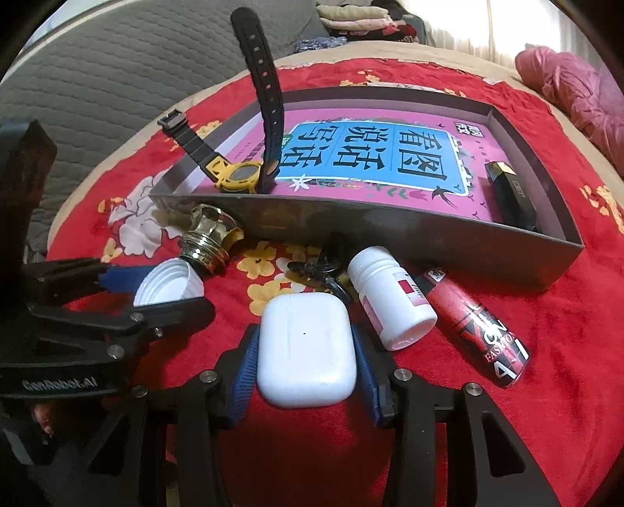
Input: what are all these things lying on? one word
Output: blanket
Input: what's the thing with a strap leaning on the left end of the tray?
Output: a black and yellow wristwatch
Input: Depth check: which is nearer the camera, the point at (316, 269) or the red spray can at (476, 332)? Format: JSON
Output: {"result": "red spray can"}
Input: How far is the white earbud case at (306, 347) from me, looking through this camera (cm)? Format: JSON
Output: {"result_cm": 9.8}
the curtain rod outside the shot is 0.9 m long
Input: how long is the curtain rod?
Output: the curtain rod is 0.9 m long.
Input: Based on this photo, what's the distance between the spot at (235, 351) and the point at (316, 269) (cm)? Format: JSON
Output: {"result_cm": 6.1}
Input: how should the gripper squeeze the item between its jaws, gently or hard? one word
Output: gently
